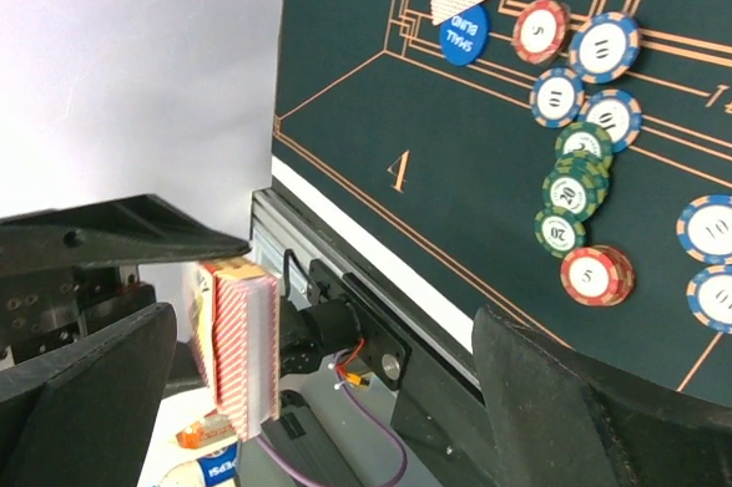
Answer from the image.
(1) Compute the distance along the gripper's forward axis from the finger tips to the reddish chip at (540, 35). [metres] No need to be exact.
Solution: 0.24 metres
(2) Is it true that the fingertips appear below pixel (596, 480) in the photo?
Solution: no
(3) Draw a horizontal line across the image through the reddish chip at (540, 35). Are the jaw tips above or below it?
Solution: below
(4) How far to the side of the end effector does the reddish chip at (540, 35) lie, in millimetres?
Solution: right: 144 millimetres
